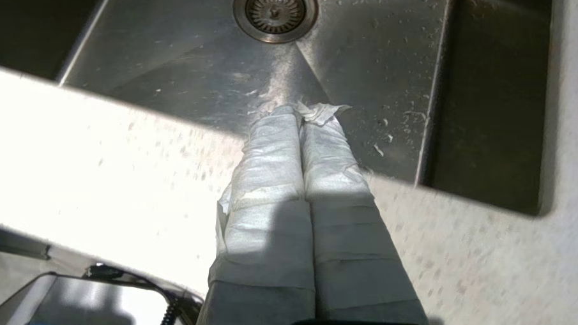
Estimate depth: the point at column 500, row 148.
About 13.4 inches.
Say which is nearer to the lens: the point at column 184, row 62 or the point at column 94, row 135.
The point at column 94, row 135.
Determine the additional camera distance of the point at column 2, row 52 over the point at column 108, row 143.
About 6.0 inches.
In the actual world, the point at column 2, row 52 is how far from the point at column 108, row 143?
About 10.5 inches.
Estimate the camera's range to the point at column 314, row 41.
About 22.1 inches.
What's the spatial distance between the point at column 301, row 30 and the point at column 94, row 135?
About 14.7 inches.
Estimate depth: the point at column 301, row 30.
About 22.2 inches.
